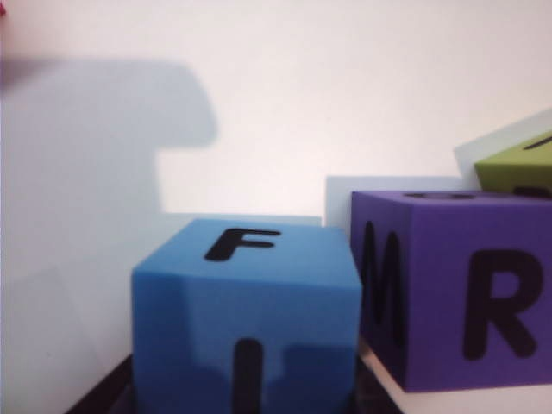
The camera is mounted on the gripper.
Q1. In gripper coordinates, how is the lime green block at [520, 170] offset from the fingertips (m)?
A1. right 0.084 meters; up 0.029 meters; forward 0.051 meters

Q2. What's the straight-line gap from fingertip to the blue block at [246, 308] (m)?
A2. approx. 0.020 meters

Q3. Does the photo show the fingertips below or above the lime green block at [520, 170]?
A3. below

